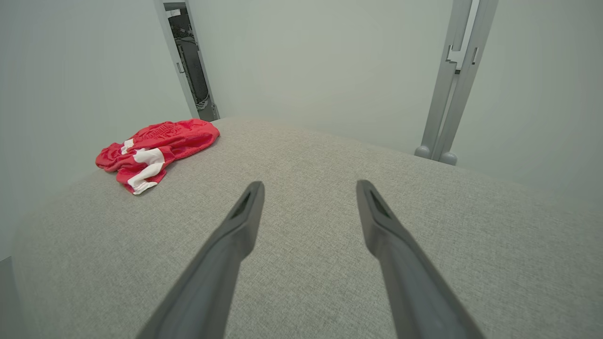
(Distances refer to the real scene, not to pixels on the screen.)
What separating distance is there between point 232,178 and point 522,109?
62.1 centimetres

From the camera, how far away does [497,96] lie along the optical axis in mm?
506

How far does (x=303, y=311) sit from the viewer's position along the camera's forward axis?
0.624 ft

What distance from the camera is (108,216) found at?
0.314 m

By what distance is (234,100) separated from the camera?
3.481 feet

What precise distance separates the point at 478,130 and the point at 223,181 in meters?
0.605

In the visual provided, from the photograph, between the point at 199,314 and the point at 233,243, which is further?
the point at 233,243

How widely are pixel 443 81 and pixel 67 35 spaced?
0.973m

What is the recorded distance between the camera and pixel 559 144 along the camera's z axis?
1.558 feet

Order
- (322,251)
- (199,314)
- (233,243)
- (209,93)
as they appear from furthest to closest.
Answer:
(209,93), (322,251), (233,243), (199,314)

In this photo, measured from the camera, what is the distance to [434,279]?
0.199 feet

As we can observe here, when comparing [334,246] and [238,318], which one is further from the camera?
[334,246]

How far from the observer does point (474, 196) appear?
294mm

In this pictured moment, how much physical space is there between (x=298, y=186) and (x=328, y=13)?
22.06 inches

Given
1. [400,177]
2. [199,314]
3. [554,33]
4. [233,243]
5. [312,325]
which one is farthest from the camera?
[554,33]

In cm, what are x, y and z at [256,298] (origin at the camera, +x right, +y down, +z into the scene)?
(-3.9, 11.5, 20.4)

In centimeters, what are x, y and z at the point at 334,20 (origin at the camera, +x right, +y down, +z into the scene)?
(9.5, -41.0, 63.7)

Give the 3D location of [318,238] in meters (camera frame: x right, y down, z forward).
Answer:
(0.019, 0.075, 0.247)

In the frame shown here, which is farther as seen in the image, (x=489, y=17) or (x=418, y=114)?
(x=418, y=114)

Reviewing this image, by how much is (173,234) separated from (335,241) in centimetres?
19.1

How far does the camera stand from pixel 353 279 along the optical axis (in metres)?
0.208

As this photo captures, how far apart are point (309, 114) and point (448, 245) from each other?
0.690 m

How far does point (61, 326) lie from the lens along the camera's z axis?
21.0 centimetres
